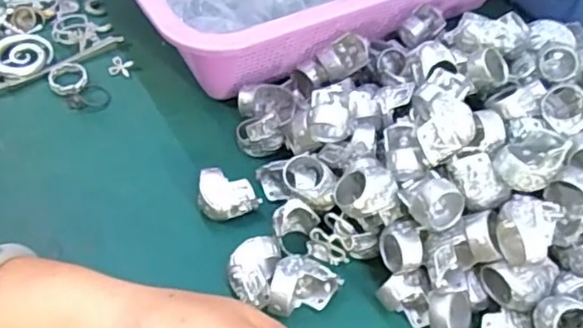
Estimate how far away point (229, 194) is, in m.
0.333
